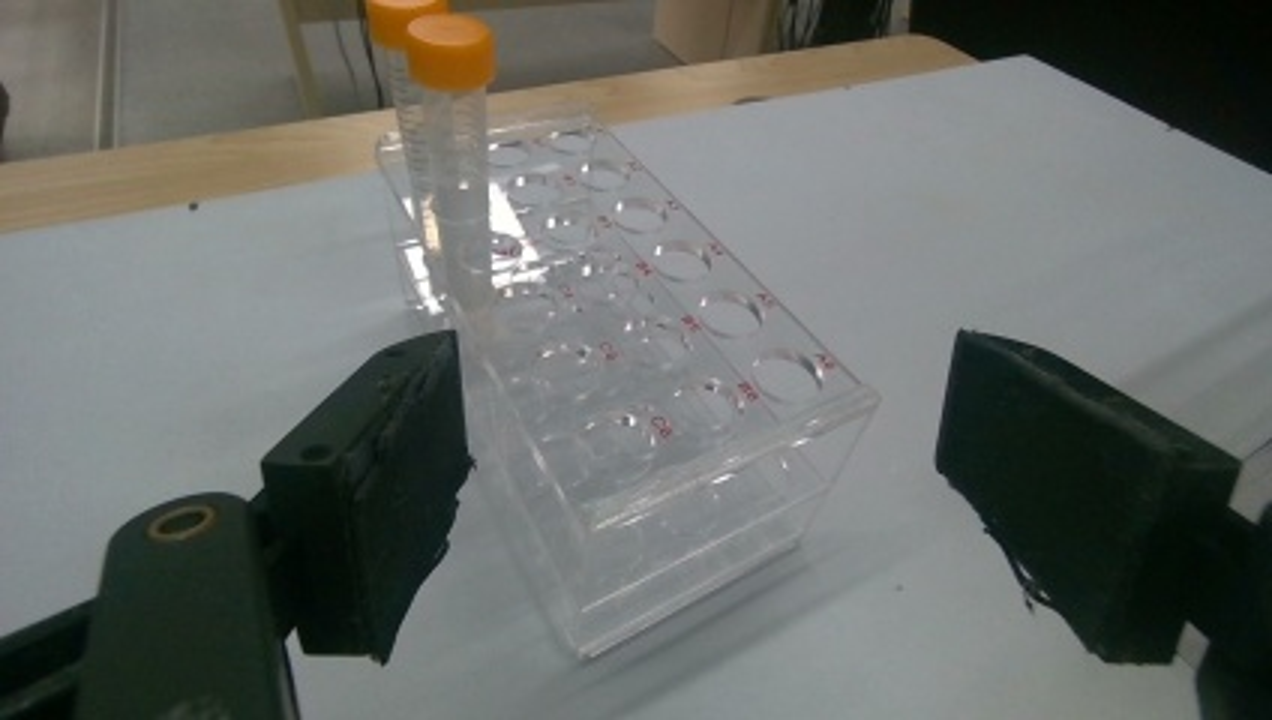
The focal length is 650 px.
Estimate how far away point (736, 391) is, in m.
0.155
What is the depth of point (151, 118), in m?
1.624
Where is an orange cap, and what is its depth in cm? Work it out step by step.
Position in the image: (448, 37)
Opposite edges: (409, 54), (493, 54)
Size in pixels = 493 - 409 = 84 px
Actual size: about 2.0 cm
Distance = focal length * actual size / size in pixels = 650 * 2.0 / 84 = 15.5 cm
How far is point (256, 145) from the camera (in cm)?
36.9
